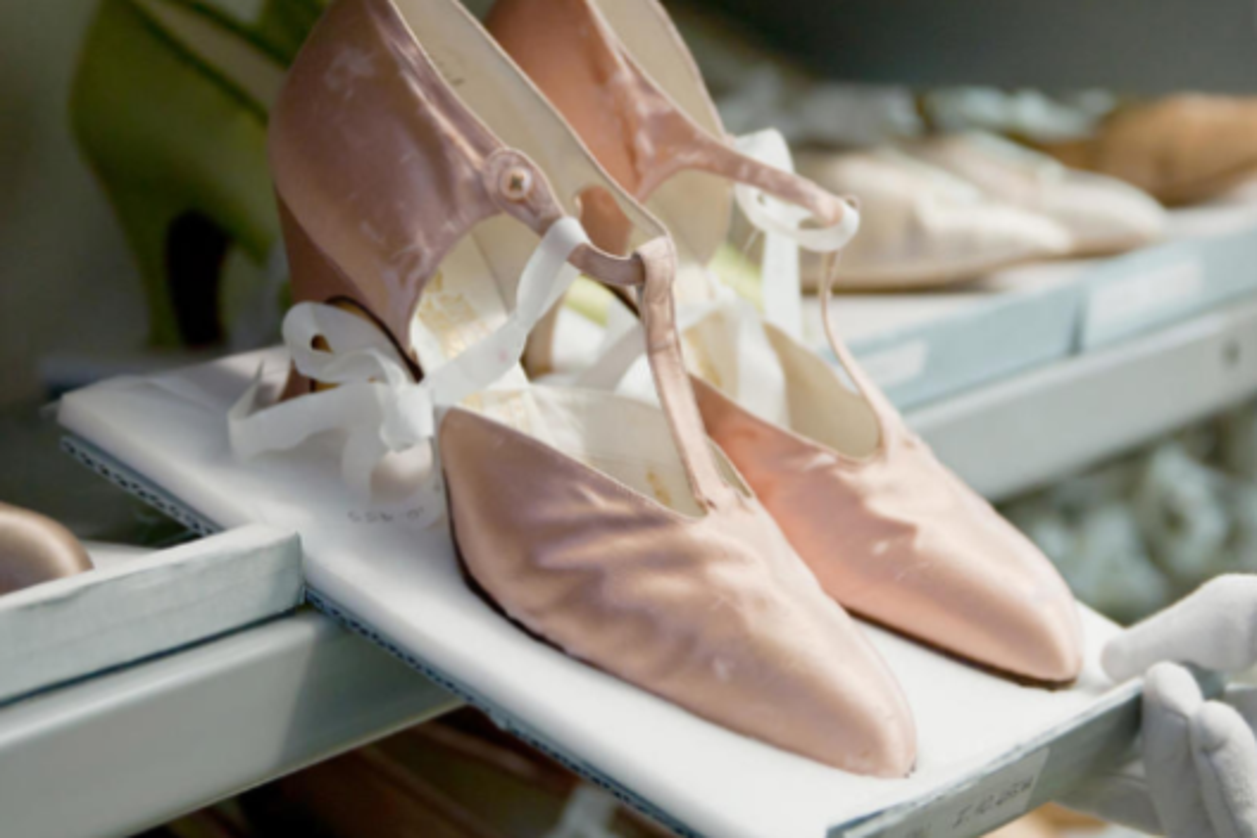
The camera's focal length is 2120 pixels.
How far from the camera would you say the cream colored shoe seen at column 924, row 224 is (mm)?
It's about 743 millimeters away.
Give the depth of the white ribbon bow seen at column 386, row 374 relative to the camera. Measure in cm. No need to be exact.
Maybe 52 centimeters.
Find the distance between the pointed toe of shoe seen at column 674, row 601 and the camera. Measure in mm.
477 millimeters or so.
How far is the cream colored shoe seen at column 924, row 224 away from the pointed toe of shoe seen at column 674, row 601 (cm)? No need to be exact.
Close to 30 centimeters.
